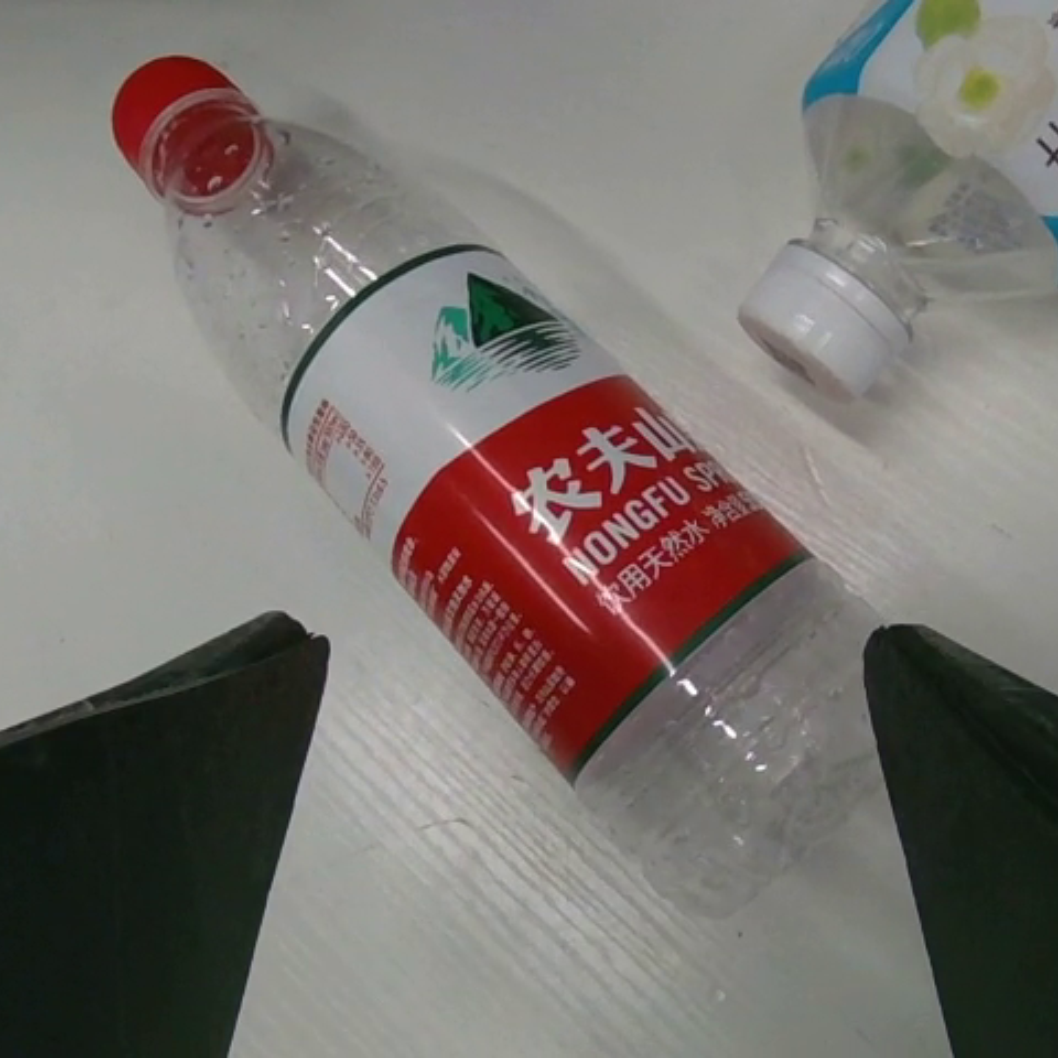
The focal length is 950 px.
Prompt: Splitting the image with a vertical line between the label located at x=576, y=541 and the white cap located at x=823, y=325, is the label located at x=576, y=541 in the right or left part?
Response: Left

Prompt: With x counting up from the image's left edge, would assigning the white cap located at x=823, y=325's x to the bottle located at x=649, y=618 by mistake give an x that is too small or too large?
Response: Too large

